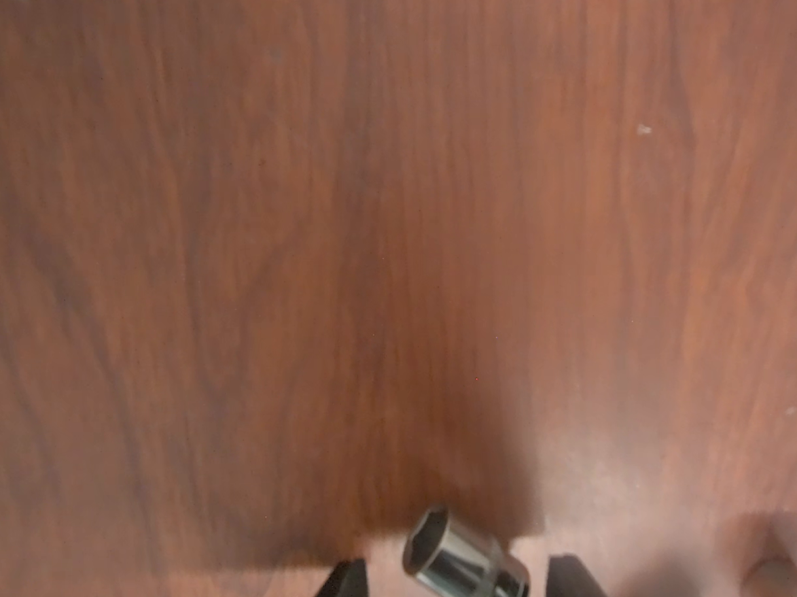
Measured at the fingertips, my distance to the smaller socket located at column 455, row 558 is 0.7 centimetres.
